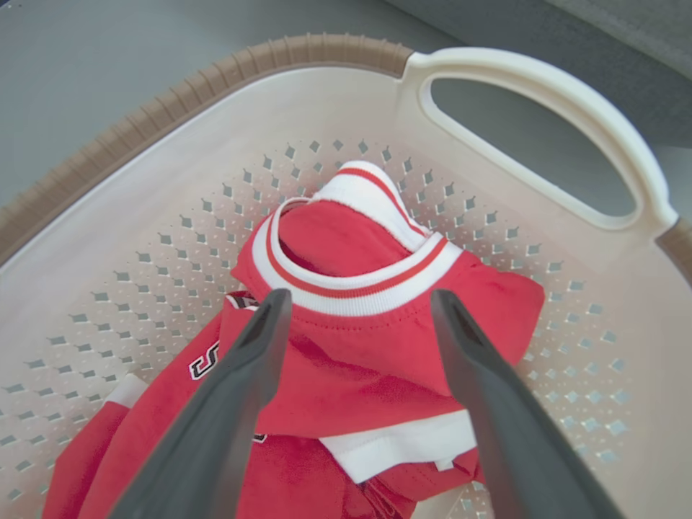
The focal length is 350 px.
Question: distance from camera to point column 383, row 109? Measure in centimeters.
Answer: 15.1 centimeters

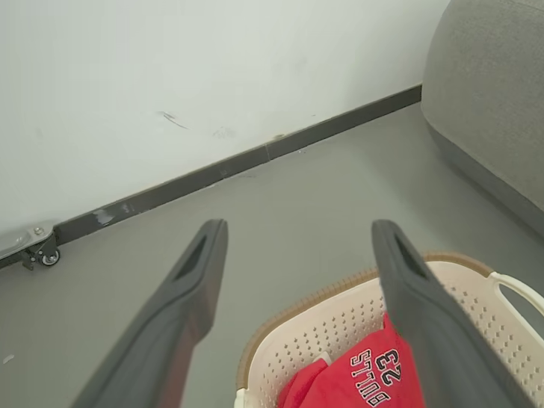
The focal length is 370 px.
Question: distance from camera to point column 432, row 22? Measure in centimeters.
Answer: 74.1 centimeters

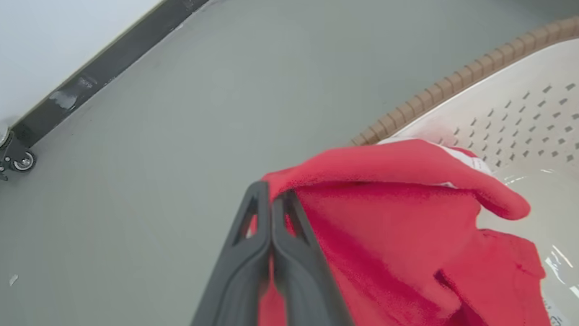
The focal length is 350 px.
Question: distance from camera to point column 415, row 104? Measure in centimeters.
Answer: 21.3 centimeters

